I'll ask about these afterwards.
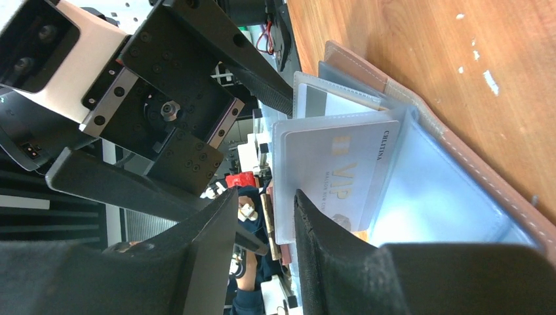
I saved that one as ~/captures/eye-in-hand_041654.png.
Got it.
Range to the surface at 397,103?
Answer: 13.4 centimeters
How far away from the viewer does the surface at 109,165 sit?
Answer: 15.4 centimeters
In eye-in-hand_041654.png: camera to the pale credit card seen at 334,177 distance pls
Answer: 14.7 centimeters
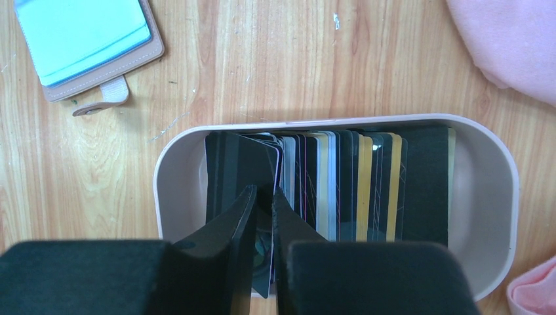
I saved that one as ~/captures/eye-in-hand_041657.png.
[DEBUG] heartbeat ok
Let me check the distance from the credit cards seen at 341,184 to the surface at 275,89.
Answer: 7.6 centimeters
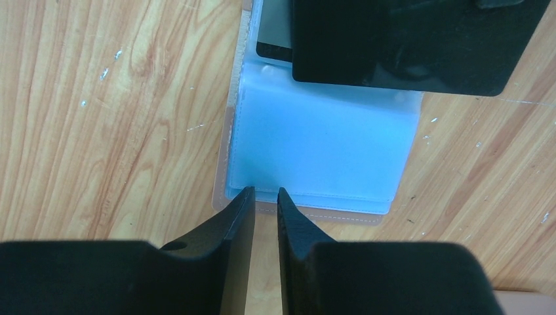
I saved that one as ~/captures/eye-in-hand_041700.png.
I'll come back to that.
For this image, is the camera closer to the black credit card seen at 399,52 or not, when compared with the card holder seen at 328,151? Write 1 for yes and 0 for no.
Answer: 1
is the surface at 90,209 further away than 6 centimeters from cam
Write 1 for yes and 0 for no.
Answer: 1
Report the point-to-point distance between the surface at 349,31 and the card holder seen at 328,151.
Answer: 6.0 centimeters
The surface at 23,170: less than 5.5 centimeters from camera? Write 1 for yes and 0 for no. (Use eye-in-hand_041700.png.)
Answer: 0
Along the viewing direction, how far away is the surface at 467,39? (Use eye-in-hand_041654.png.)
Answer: 9.5 centimeters
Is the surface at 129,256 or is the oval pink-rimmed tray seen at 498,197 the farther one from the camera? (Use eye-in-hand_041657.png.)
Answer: the oval pink-rimmed tray seen at 498,197
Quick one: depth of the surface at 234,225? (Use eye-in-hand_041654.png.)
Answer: 12.6 centimeters
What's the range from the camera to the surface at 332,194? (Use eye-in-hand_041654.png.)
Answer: 15.6 centimeters
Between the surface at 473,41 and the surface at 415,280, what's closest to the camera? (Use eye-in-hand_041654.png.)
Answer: the surface at 415,280
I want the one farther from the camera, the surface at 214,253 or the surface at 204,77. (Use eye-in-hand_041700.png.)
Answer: the surface at 204,77
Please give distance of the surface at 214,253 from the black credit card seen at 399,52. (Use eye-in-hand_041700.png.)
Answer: 9.6 centimeters
